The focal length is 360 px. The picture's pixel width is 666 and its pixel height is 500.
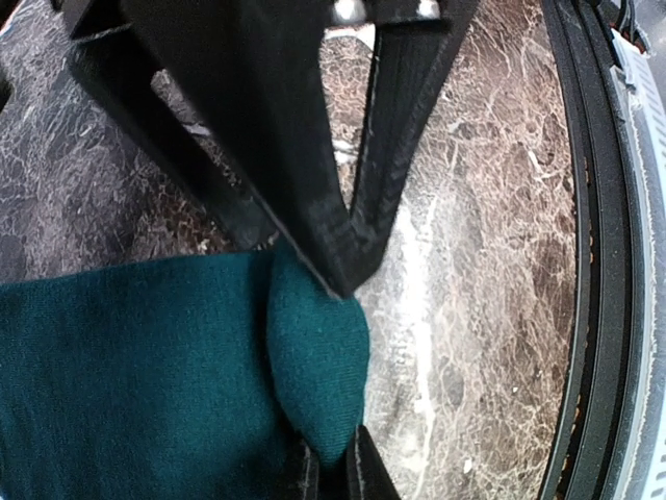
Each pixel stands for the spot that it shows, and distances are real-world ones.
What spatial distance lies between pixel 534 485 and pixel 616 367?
69mm

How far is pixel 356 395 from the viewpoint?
8.5cm

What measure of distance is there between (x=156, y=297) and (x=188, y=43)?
8.8 cm

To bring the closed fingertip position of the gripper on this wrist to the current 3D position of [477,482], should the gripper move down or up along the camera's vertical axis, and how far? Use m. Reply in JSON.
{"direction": "down", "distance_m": 0.035}

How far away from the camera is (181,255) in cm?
11.2

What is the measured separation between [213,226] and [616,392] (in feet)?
0.63

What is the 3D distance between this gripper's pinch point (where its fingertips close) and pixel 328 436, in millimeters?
14

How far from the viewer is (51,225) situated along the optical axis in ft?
0.35

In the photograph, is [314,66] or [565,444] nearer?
[314,66]

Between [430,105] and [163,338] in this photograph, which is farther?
[163,338]

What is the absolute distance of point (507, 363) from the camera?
0.12 metres

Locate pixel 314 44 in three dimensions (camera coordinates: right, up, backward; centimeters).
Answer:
(-0.1, 2.7, -4.2)

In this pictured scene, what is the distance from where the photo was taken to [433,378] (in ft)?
0.37

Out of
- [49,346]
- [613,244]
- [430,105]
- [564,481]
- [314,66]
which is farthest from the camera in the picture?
[613,244]

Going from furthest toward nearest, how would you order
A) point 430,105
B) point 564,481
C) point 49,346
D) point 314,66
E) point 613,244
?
point 613,244 > point 564,481 > point 49,346 > point 430,105 > point 314,66

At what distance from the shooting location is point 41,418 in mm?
84

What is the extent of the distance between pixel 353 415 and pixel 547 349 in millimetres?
92

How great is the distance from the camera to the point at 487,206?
132 millimetres

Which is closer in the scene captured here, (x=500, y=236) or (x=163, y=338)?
(x=163, y=338)

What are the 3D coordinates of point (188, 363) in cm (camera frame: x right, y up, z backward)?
(-4.1, -3.3, -9.8)

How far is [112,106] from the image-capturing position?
68mm

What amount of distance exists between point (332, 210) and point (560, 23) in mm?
255

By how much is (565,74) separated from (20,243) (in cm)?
29.0

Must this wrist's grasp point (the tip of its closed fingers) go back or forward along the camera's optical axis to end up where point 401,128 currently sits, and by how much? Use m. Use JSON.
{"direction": "back", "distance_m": 0.021}

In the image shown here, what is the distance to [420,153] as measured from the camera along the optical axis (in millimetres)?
133

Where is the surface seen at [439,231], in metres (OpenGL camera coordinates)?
(0.042, 0.007, -0.126)

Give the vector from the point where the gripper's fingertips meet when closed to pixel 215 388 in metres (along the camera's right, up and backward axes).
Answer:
(-0.034, 0.011, -0.007)
